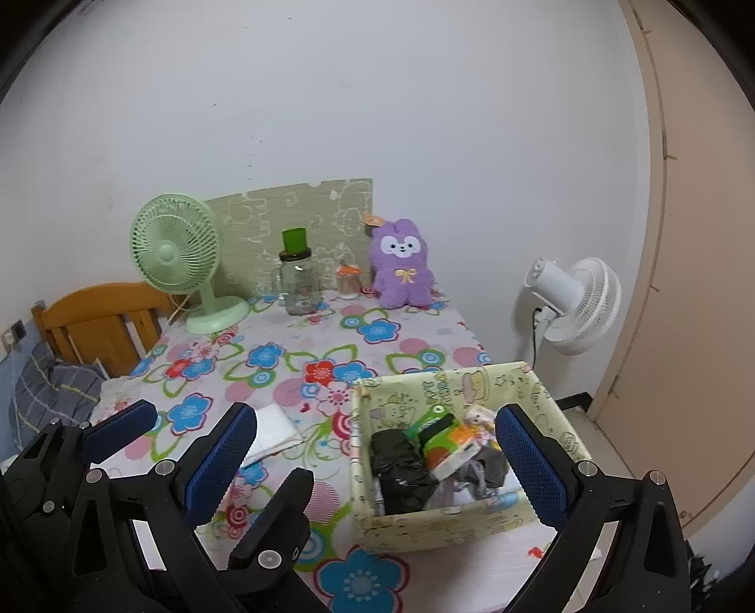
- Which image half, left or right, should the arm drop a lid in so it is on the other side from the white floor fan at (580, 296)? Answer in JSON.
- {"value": "left"}
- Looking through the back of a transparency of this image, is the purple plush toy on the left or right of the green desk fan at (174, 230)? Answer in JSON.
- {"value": "left"}
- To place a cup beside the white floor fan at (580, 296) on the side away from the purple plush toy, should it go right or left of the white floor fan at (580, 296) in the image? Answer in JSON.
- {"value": "right"}
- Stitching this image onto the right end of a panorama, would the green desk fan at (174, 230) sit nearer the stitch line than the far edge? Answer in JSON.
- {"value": "yes"}
